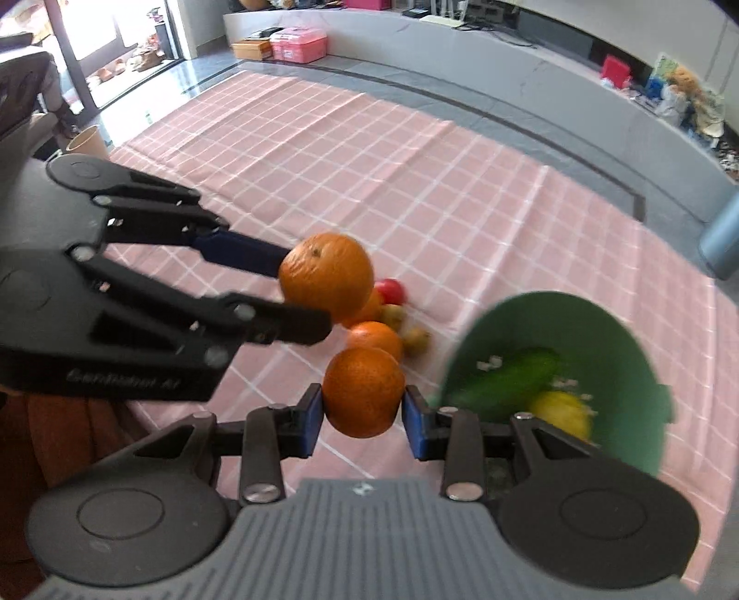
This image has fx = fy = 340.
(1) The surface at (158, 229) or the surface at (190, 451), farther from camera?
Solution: surface at (158, 229)
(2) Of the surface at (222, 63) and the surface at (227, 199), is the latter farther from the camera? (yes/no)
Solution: No
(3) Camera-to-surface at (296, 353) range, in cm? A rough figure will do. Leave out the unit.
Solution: 30
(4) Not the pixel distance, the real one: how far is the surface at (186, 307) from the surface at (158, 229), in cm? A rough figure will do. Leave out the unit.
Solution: 6
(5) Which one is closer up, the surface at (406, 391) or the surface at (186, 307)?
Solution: surface at (186, 307)
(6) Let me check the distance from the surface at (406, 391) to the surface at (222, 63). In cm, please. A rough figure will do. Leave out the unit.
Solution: 254
